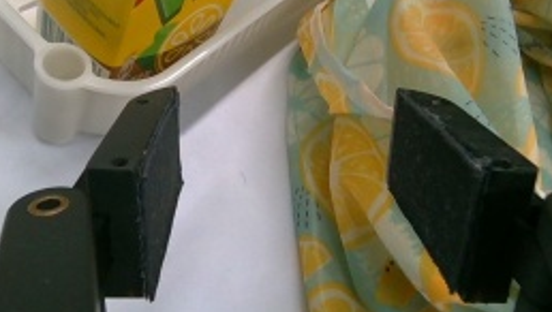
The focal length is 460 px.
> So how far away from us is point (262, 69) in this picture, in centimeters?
Around 21.8 centimeters.
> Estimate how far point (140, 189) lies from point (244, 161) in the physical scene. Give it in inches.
Straight line: 4.6 inches.
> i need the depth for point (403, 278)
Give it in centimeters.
Close to 16.9 centimeters.
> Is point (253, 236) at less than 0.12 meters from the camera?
no
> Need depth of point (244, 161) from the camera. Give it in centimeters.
Somewhere near 19.1 centimeters.
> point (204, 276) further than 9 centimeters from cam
yes
